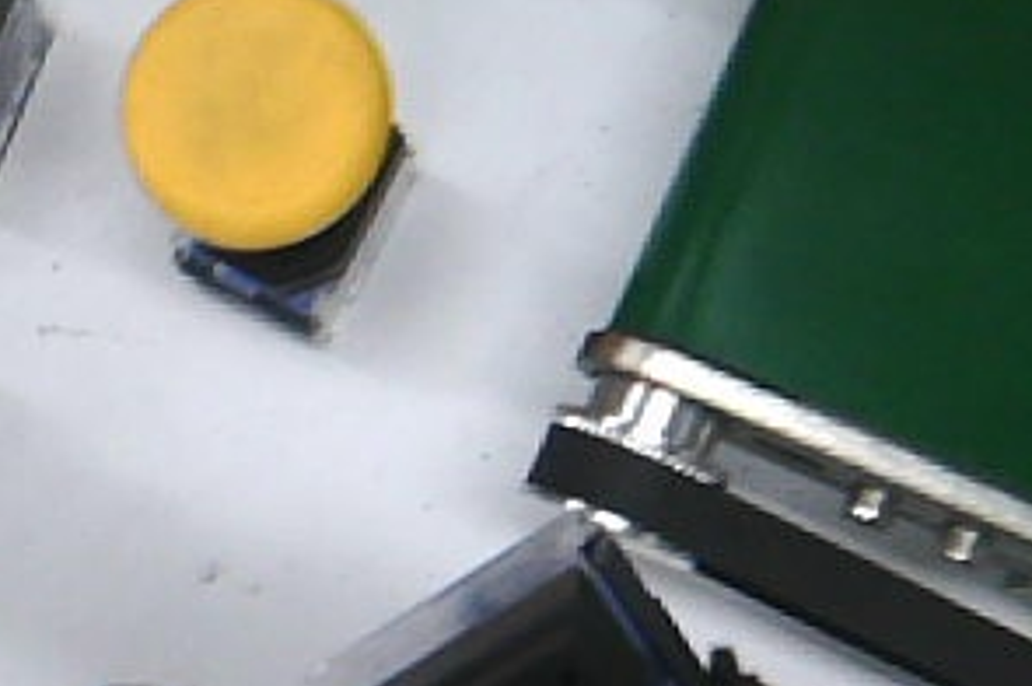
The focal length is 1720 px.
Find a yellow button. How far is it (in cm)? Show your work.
Location: (260, 78)
Edge pixels: (137, 171), (381, 49)
Size in pixels = √((381 - 137)² + (171 - 49)²) = 273 px
True size ≈ 3.8 cm
Depth = focal length · true size / size in pixels = 1720 · 3.8 / 273 = 23.9 cm
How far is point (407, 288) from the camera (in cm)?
31.3
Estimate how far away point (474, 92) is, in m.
0.32
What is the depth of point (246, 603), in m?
0.31
